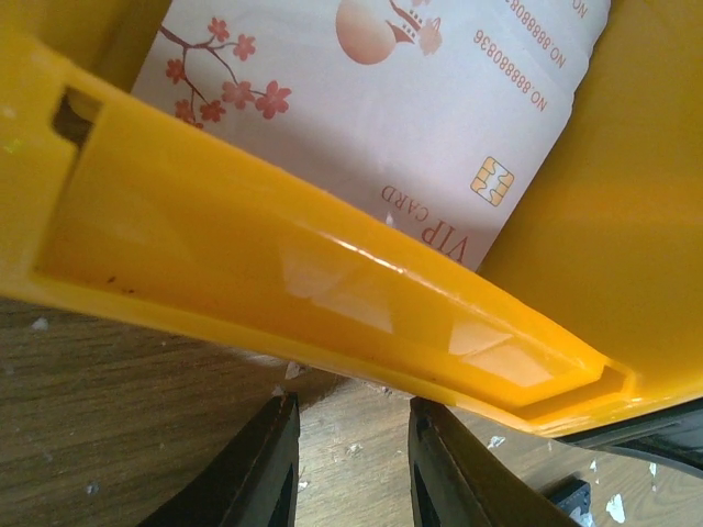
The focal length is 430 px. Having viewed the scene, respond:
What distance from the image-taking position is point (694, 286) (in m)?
0.080

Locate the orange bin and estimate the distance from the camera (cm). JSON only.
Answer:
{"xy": [331, 296], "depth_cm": 5.9}

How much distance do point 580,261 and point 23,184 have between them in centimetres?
10.1

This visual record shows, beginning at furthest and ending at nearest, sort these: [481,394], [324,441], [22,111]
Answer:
[324,441] > [481,394] > [22,111]

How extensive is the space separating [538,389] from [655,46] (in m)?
0.086

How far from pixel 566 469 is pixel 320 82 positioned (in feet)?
0.546

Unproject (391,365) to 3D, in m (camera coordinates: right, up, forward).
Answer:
(0.007, -0.016, 0.073)

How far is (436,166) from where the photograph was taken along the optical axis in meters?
0.094

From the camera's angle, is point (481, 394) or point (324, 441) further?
point (324, 441)

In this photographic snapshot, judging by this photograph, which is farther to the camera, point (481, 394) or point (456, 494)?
point (481, 394)

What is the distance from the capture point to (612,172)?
98mm

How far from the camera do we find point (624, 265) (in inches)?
3.54

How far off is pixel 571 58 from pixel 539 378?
0.259ft

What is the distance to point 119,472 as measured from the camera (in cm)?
8.1

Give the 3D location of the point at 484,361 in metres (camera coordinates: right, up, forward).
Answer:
(0.023, -0.016, 0.074)

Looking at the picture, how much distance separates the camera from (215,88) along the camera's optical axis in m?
0.073

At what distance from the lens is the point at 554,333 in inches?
2.79

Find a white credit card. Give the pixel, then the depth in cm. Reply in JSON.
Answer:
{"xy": [374, 120], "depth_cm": 8.5}

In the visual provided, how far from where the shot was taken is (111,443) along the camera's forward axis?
3.13 inches
